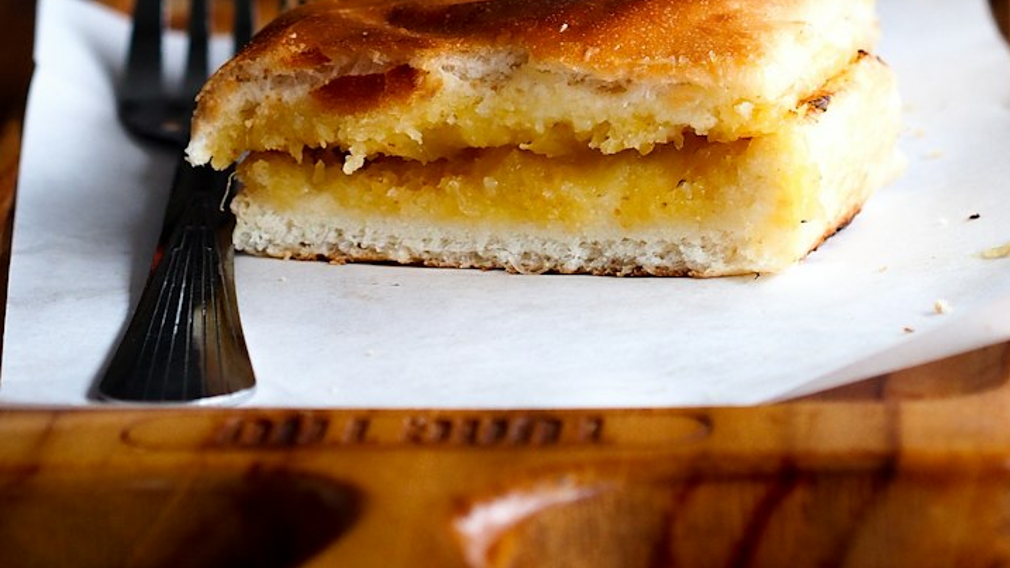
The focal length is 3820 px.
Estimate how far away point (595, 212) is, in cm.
44.2
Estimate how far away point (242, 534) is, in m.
0.378
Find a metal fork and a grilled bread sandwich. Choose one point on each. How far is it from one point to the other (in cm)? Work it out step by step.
Metal fork: pixel (197, 200), depth ~ 44.8 cm
Grilled bread sandwich: pixel (569, 66), depth ~ 43.8 cm
Gap across the image ~ 4.7 cm
Depth gap = 44.8 - 43.8 = 1.0 cm
Distance = sqrt(gap across the image**2 + depth gap**2) = sqrt(4.7**2 + 1.0**2) = 4.8 cm
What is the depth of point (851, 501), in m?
0.372
